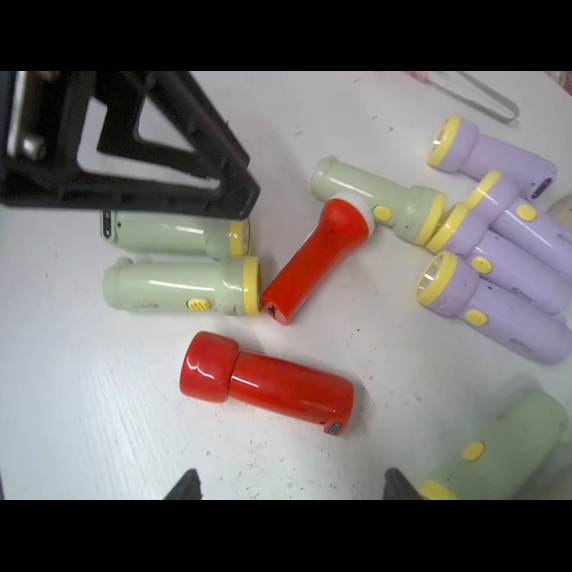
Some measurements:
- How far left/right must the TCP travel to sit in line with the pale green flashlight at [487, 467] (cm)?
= 12.7 to the right
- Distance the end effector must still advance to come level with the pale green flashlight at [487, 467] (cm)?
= 7.3
